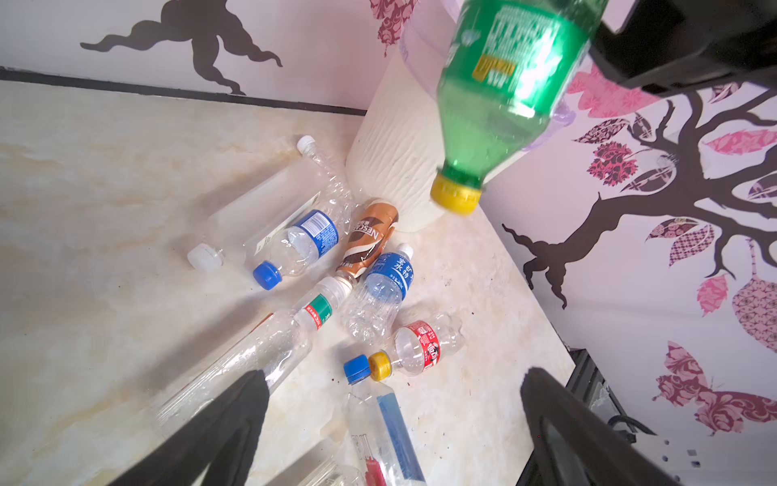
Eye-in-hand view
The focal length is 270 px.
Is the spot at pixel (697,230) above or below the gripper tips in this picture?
above
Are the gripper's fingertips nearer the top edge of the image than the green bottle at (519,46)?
no
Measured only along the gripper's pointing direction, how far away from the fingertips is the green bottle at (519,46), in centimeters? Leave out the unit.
7
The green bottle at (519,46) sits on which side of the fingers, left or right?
right
